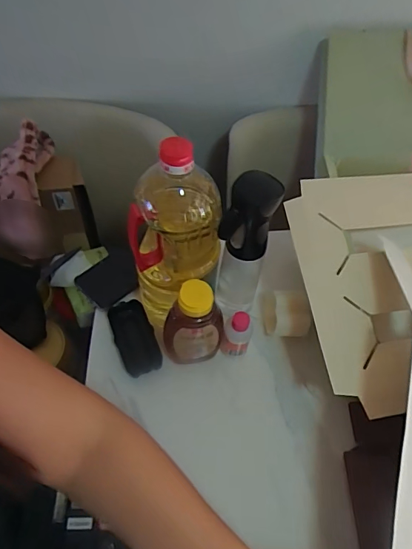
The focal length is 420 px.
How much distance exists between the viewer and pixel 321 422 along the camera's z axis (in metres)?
0.547

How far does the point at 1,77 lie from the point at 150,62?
0.319m

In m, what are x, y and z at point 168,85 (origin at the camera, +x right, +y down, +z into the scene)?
(-0.063, -0.319, 0.700)

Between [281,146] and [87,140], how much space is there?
366 mm

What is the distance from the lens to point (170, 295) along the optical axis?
1.781 ft

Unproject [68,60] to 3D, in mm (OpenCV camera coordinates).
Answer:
(-229, -357, 692)

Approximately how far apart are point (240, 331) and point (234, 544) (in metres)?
0.242

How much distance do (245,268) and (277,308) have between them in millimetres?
76

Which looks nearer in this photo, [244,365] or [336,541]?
[336,541]

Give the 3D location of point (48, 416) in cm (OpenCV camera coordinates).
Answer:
(-13.1, 11.9, 34.6)

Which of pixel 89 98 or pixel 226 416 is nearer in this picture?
pixel 226 416

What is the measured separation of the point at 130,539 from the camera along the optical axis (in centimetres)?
36.4

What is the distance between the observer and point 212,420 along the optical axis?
21.54 inches

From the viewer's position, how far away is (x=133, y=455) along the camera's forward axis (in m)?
0.375

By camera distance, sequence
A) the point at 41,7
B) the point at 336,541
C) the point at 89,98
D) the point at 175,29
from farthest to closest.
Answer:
the point at 89,98 > the point at 41,7 > the point at 175,29 > the point at 336,541

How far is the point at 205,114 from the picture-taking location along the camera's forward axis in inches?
31.12

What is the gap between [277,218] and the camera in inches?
28.56

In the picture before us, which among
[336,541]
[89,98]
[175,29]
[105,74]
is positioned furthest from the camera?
[89,98]

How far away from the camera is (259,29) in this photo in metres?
0.500

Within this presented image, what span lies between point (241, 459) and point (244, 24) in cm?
52.9

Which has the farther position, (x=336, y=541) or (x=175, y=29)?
(x=175, y=29)

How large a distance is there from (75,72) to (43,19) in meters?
0.099

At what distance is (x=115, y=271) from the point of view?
65.3cm
